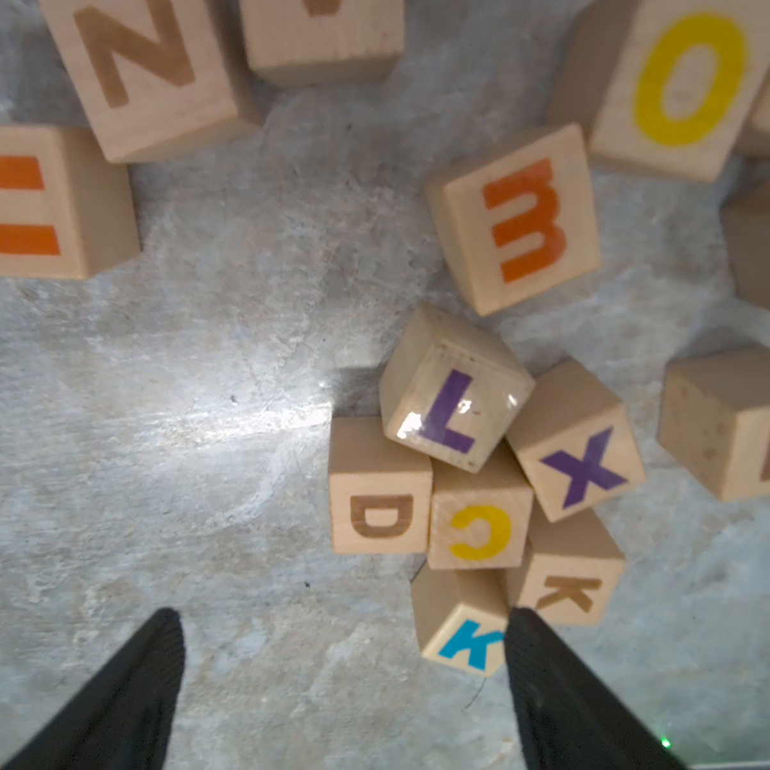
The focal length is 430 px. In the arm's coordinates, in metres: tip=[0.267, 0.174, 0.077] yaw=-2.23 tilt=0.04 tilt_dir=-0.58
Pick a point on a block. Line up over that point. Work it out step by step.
Block: at (34, 199)
Spot straight below the gripper: (356, 513)
Error right in the picture ≈ -0.069 m
Error up in the picture ≈ 0.081 m
Picture right, in the arm's axes = (cos(yaw), sin(yaw)) = (cos(-2.23), sin(-2.23)) = (-0.612, -0.790)
Picture up, in the arm's axes = (-sin(yaw), cos(yaw)) = (0.790, -0.612)
Move = error right × picture right + error up × picture up = -0.069 × (-0.612, -0.790) + 0.081 × (0.790, -0.612) = (0.106, 0.005) m
Target = tip + move = (0.267, 0.174) + (0.106, 0.005) = (0.373, 0.179) m
Distance to move = √(0.106² + 0.005²) = 0.106 m
Lined up before the move (within 0.02 m)? 0.106 ≥ 0.02, so no
